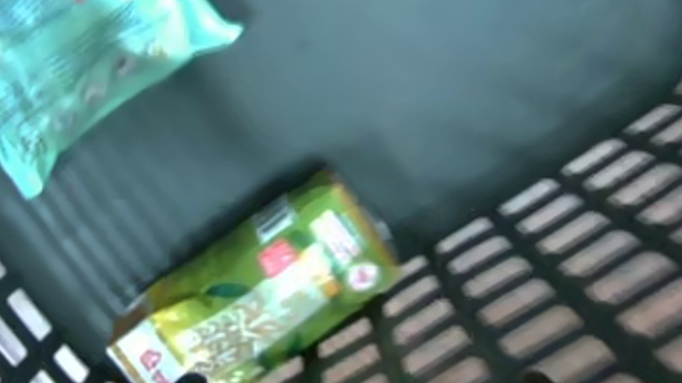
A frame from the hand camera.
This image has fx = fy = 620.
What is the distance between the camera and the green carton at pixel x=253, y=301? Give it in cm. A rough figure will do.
28 centimeters.

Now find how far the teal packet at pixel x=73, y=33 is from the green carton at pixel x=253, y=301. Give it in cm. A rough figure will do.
14 centimeters.

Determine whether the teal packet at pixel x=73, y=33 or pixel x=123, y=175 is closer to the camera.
The teal packet at pixel x=73, y=33.

